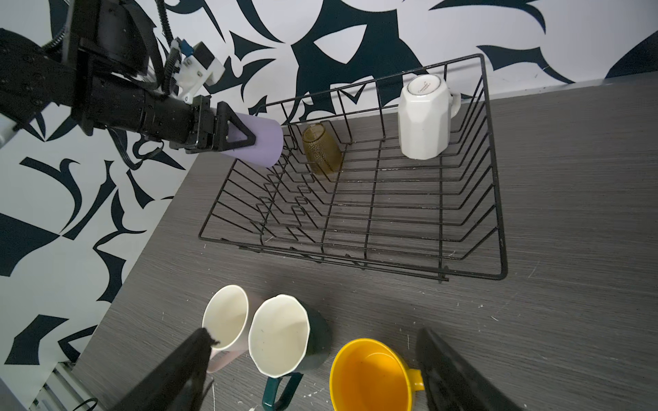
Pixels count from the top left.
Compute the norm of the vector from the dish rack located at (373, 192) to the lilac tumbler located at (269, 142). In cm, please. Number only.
21.5
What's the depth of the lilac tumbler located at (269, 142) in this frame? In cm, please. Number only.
42.1
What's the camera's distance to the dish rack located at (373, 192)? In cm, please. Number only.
44.4
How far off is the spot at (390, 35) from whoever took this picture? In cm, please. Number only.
45.3
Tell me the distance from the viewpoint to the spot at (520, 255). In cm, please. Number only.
31.4
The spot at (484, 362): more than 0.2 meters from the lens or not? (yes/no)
Yes.
